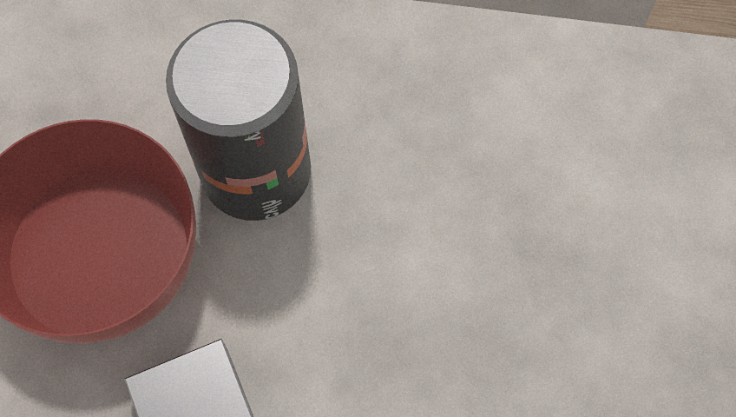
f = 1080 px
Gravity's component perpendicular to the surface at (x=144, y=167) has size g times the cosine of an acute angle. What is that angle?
71°.
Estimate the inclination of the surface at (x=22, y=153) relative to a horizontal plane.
85°.
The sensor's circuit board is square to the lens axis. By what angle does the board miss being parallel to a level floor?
22°.
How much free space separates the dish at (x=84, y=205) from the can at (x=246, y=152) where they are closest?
8mm.
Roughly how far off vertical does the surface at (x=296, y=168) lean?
0°.
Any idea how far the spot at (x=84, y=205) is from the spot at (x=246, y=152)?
140mm.
